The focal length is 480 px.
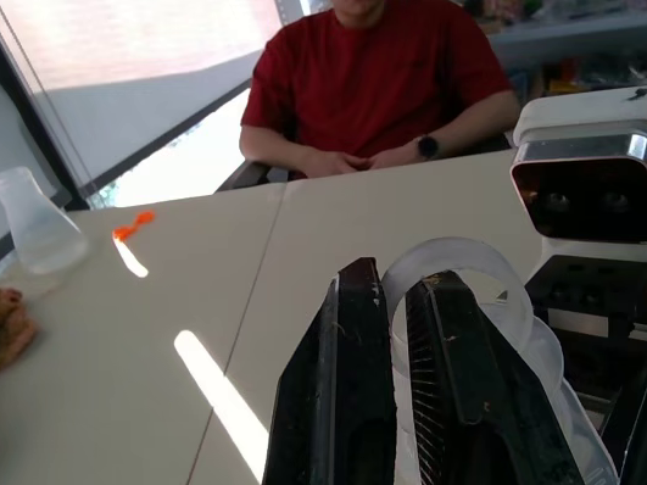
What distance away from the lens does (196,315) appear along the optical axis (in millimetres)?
503

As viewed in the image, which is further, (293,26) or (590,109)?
(293,26)

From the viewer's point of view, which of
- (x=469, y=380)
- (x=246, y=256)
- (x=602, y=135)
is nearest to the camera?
(x=469, y=380)

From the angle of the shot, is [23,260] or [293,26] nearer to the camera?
[23,260]

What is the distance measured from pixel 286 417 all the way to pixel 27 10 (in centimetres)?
113.6

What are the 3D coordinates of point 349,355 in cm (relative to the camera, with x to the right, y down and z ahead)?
(0.4, 1.6, 6.8)

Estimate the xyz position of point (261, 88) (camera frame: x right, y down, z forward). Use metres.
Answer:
(-0.143, -0.356, 1.110)

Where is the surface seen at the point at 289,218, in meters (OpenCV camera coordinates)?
(-0.045, -0.032, 0.637)

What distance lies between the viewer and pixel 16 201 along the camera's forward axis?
60.7 cm

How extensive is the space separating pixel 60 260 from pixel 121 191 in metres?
0.555

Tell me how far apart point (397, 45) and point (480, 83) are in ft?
0.636

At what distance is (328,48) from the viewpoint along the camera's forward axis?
3.484ft

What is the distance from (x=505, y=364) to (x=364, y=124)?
1.004 meters

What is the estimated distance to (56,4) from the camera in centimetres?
97.7

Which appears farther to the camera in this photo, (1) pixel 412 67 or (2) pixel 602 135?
(1) pixel 412 67

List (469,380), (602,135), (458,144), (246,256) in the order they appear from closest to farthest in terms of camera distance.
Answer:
1. (469,380)
2. (602,135)
3. (246,256)
4. (458,144)

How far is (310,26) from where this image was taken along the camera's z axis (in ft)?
3.579

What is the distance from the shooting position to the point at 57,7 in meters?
0.980

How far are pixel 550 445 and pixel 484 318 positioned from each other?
21 millimetres

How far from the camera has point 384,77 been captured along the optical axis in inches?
40.14

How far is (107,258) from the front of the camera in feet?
2.110

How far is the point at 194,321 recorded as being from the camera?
49.6 centimetres

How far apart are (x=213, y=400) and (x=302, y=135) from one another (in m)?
0.805
